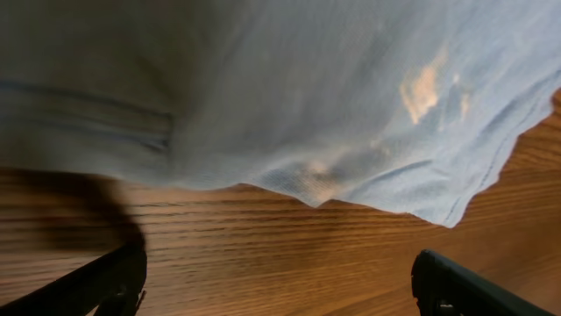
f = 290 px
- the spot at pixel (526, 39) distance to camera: 12.1 centimetres
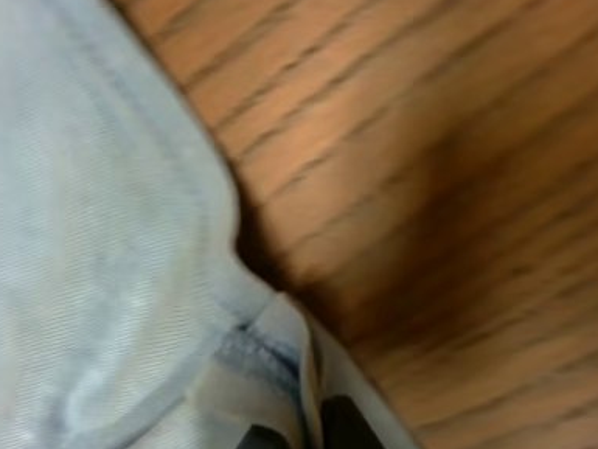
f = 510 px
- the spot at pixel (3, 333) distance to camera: 12.8 centimetres
